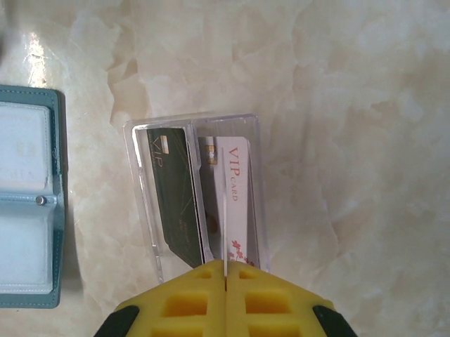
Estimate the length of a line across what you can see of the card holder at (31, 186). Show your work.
Physical size ≈ 15.5 cm
Edge pixels: (32, 88), (32, 307)
Apparent size = 307 - 88 = 219 px
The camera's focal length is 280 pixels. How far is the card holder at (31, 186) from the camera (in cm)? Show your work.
Depth = focal length * physical size / apparent size = 280 * 15.5 / 219 = 19.8 cm
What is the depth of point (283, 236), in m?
0.22
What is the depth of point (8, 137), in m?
0.18
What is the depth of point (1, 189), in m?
0.19
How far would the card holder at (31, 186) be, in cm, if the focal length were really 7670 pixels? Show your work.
Depth = focal length * physical size / apparent size = 7670 * 15.5 / 219 = 542.9 cm
